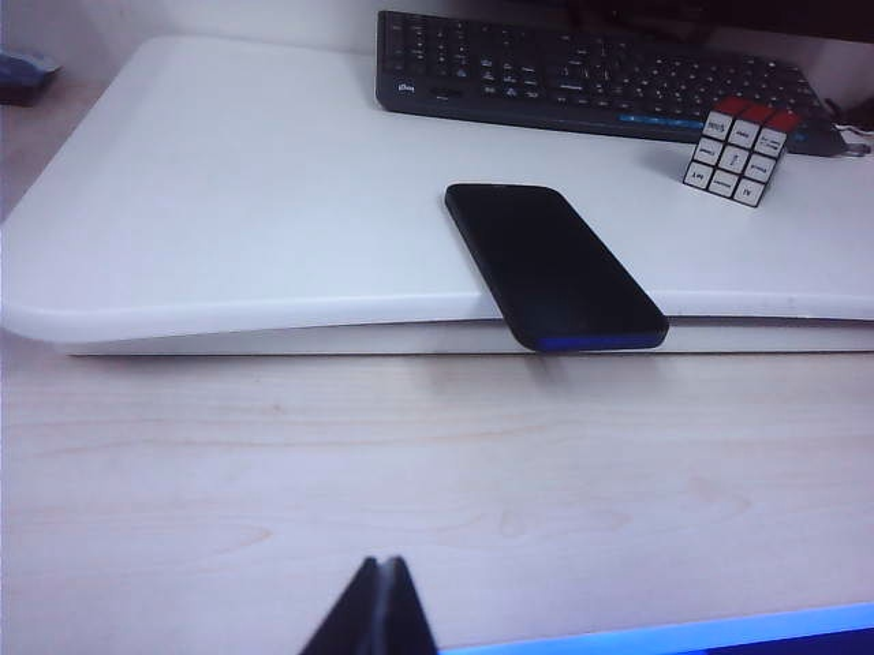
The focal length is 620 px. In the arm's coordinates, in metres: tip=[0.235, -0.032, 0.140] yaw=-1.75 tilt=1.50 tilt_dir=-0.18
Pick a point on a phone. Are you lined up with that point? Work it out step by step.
Phone: pixel (553, 264)
Going straight down, the gripper lands: below the image
Gap right in the image ≈ 0.073 m
Gap up in the image ≈ 0.247 m
Image right, in the arm's axes = (cos(yaw), sin(yaw)) = (cos(-1.75), sin(-1.75)) = (-0.178, -0.984)
Image up, in the arm's axes = (-sin(yaw), cos(yaw)) = (0.984, -0.178)
Move = gap right · image right + gap up · image up = 0.073 · (-0.178, -0.984) + 0.247 · (0.984, -0.178) = (0.230, -0.116) m
Target = tip + move = (0.235, -0.032) + (0.230, -0.116) = (0.465, -0.148) m
Length of the move = √(0.230² + (-0.116)²) = 0.258 m
Lined up (within 0.02 m)? 0.258 ≥ 0.02, so no
